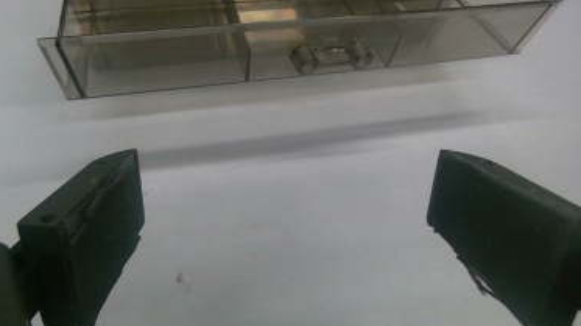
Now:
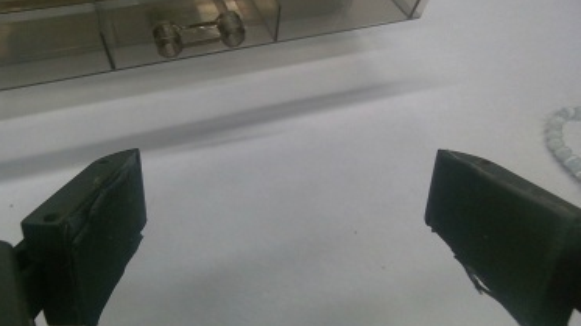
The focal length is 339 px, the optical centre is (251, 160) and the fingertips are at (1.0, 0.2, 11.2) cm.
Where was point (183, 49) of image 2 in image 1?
[316, 68]
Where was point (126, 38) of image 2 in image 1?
[266, 55]
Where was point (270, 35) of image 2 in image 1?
[382, 60]
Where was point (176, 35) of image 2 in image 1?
[313, 56]
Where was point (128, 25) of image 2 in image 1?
[267, 45]
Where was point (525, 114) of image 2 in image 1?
out of view
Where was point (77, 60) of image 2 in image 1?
[217, 71]
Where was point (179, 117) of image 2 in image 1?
[286, 128]
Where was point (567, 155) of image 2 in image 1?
out of view
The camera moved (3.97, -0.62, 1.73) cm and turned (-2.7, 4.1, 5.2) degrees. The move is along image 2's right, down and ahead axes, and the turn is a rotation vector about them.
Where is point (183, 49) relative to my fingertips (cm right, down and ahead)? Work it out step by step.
Match in image 1: (316, 68)
Lens distortion: small
With the camera's turn undone = (316, 68) rotated by (2.7, -4.1, -5.2) degrees = (283, 47)
Disparity in x = 283 - 183 = 100 px
Pixels from centre = 283 - 251 = 32 px
Depth = (focal length × move right - pixels from centre × move ahead) / disparity = (339 × 3.97 - 32 × 1.73) / 100 = (1345.83 - 55.36) / 100 = 1290.47 / 100 = 12.9 cm
Right of the camera = (x - centre x) × depth / focal length = (183 - 251) × 12.9 / 339 = -2.6 cm
Down from the camera = (y - centre y) × depth / focal length = (49 - 160) × 12.9 / 339 = -4.2 cm
From the fingertips = (right, down, depth) - fingertips = (-2.6, -4.2, 12.9) - (1.0, 0.2, 11.2) = (-3.6, -4.4, 1.7) cm
Between the fingers? no
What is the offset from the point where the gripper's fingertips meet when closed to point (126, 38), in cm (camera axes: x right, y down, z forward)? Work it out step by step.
Match in image 1: (266, 55)
Lens distortion: small
With the camera's turn undone = (266, 55) rotated by (2.7, -4.1, -5.2) degrees = (231, 37)
Disparity in x = 231 - 126 = 105 px
Pixels from centre = 231 - 251 = -20 px
Depth = (focal length × move right - pixels from centre × move ahead) / disparity = (339 × 3.97 - (-20) × 1.73) / 105 = (1345.83 - (-34.6)) / 105 = 1380.43 / 105 = 13.1 cm
Right of the camera = (x - centre x) × depth / focal length = (126 - 251) × 13.1 / 339 = -4.8 cm
Down from the camera = (y - centre y) × depth / focal length = (38 - 160) × 13.1 / 339 = -4.7 cm
From the fingertips = (right, down, depth) - fingertips = (-4.8, -4.7, 13.1) - (1.0, 0.2, 11.2) = (-5.8, -4.9, 1.9) cm
Between the fingers? no
